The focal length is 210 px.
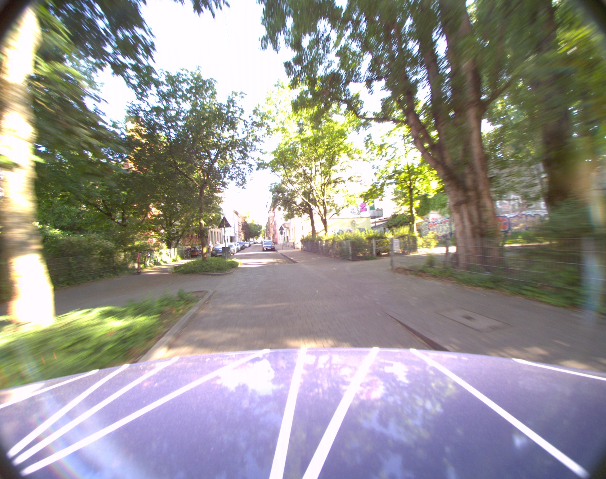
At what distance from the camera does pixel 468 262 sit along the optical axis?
5938 millimetres

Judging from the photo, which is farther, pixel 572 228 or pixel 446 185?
pixel 446 185

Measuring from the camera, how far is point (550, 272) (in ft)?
11.3

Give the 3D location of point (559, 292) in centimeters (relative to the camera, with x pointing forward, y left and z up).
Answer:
(346, -414, -82)

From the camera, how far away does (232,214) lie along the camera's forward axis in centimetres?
5747

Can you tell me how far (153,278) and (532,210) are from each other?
1579cm

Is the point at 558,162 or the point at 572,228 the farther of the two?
the point at 558,162

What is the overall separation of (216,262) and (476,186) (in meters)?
11.8

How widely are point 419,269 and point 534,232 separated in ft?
9.83

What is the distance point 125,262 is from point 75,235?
28245mm

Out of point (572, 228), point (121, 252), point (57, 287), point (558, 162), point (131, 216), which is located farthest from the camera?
point (131, 216)

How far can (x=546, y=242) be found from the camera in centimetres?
373

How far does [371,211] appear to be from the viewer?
31.8 meters

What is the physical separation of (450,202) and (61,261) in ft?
46.7

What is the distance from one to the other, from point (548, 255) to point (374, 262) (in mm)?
7980

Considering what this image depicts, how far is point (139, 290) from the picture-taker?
25.8ft

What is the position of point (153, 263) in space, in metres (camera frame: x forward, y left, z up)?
(14.98, 10.58, -1.54)

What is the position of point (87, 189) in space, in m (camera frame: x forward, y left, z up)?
(3.70, 3.78, 0.91)

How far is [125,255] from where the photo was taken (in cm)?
1204

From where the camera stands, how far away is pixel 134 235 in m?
14.5

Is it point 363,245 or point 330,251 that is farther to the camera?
point 330,251

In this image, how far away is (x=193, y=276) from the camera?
10.1 metres

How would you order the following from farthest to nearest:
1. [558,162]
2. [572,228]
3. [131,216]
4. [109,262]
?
1. [131,216]
2. [109,262]
3. [558,162]
4. [572,228]
